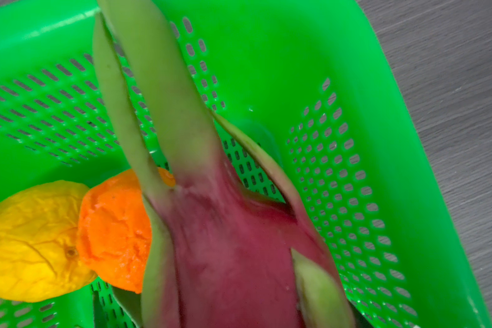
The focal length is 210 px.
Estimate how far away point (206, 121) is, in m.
0.077
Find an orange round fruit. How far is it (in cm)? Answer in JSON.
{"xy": [112, 232], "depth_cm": 11.8}
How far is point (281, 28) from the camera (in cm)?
9.8
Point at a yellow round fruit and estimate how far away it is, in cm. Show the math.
Location: (25, 242)
Edge pixels: (27, 189), (36, 301)
Apparent size = sqrt((36 - 27)^2 + (301 - 189)^2) = 112 px
Physical size ≈ 6.5 cm
Distance = focal length * physical size / apparent size = 210 * 6.5 / 112 = 12.2 cm
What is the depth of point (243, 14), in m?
0.097
